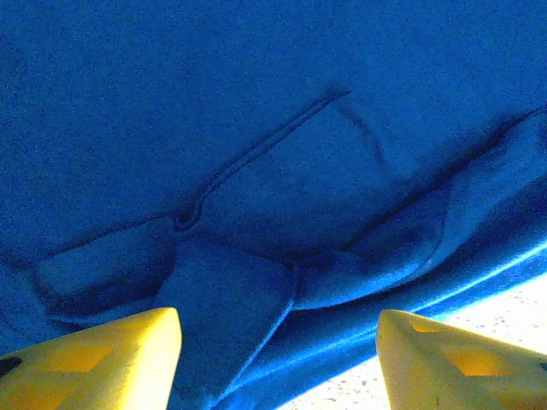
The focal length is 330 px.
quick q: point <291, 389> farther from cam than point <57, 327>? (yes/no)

Yes

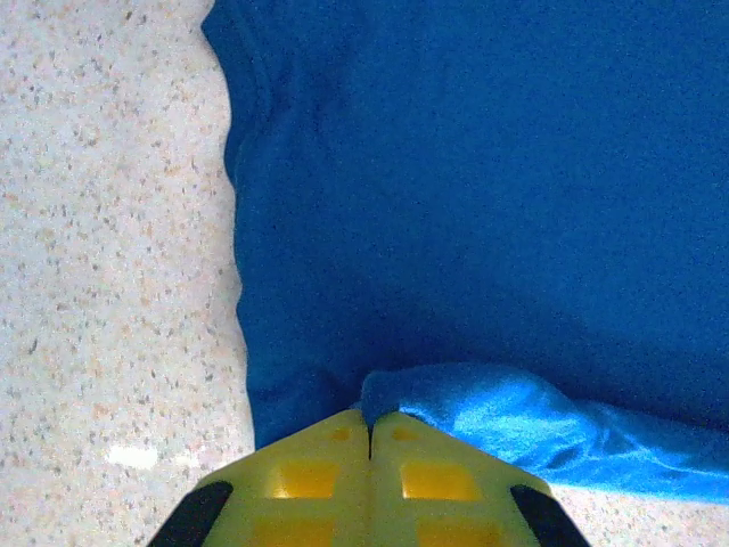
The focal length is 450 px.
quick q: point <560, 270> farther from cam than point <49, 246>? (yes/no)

Yes

